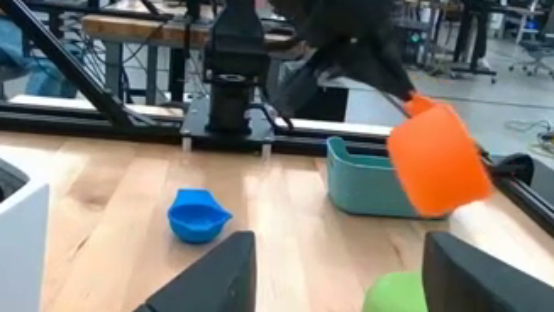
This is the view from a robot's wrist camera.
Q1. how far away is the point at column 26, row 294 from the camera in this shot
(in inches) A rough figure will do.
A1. 10 in

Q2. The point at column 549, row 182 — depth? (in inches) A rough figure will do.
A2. 138 in

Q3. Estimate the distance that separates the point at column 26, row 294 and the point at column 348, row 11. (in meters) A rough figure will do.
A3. 0.31 m

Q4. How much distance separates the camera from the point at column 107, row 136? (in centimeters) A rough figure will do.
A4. 74 cm

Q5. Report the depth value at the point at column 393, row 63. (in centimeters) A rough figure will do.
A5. 49 cm

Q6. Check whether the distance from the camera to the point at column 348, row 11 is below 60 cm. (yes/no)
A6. yes

